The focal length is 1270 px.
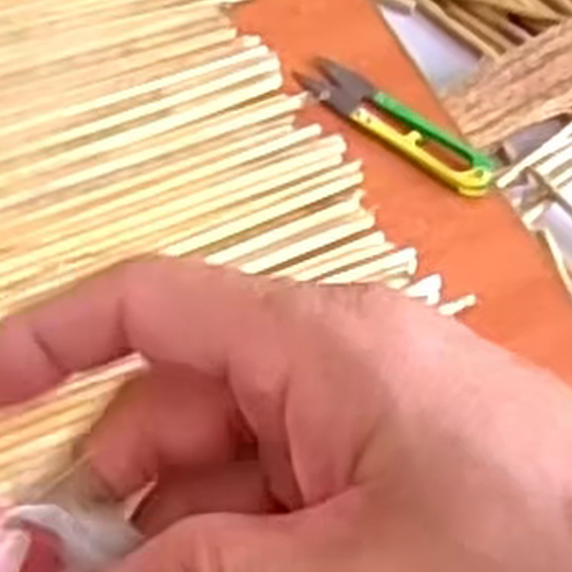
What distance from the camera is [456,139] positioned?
0.644 meters

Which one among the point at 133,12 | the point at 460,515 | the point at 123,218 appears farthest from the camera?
the point at 133,12

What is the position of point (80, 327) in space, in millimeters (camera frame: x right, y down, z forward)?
(-39, 8, 242)

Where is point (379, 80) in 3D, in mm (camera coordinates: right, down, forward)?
(50, -110, 672)

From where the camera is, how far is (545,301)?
599mm

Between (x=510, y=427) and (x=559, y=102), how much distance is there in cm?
76.5

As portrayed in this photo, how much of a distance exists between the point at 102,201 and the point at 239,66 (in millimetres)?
109

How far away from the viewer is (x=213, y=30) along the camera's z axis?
68.1 cm

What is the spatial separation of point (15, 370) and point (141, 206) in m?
0.380

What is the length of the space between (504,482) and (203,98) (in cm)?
47.5

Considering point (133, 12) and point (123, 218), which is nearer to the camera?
point (123, 218)

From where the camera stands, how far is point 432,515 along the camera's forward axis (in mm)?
209

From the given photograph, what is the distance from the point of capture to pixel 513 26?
3.294ft

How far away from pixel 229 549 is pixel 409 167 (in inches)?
17.18

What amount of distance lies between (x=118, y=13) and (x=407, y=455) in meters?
0.516

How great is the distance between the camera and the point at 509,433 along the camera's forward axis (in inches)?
8.34

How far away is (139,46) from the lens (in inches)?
26.57

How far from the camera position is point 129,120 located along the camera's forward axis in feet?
2.135

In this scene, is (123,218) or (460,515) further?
(123,218)

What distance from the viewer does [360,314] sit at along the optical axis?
0.730 ft

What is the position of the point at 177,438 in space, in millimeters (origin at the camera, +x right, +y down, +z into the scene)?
(-21, 30, 250)

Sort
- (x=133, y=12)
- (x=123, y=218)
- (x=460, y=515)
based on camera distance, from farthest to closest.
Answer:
(x=133, y=12) > (x=123, y=218) > (x=460, y=515)
